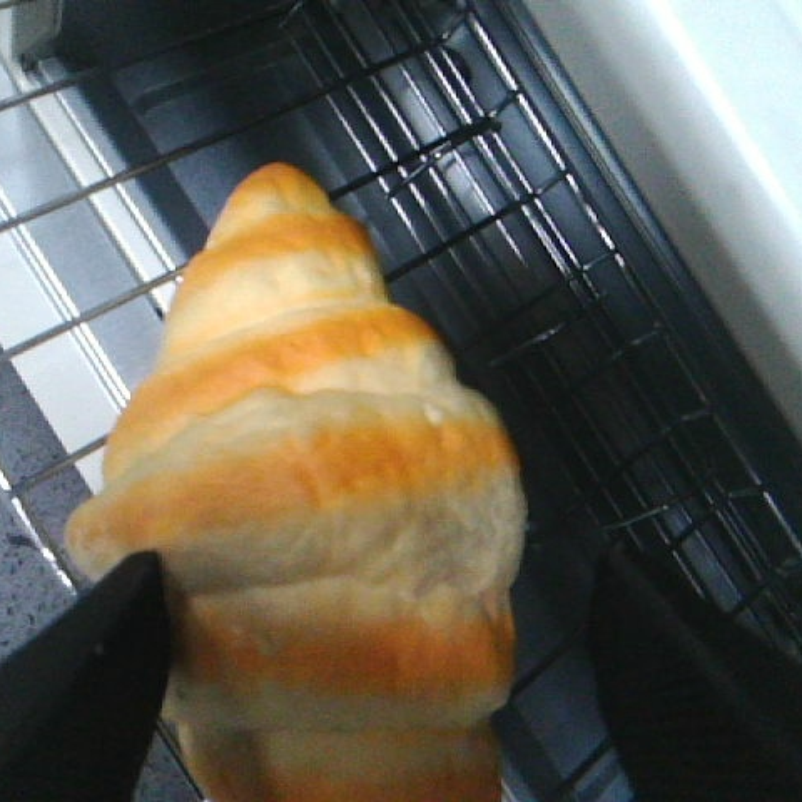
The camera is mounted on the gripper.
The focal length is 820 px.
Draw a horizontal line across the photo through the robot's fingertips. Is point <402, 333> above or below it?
above
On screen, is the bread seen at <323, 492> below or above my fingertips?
above
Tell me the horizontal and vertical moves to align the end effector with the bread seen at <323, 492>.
0.010 m left, 0.014 m up
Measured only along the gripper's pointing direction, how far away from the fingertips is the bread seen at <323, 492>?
0.008 m
